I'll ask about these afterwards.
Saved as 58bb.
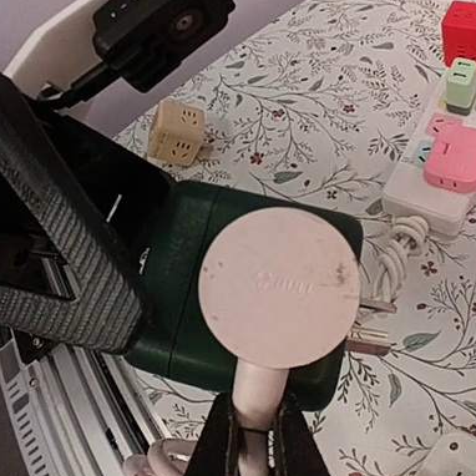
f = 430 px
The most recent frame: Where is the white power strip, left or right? right
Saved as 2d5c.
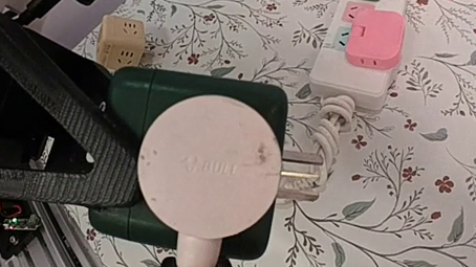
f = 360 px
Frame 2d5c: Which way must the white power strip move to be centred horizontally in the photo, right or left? left
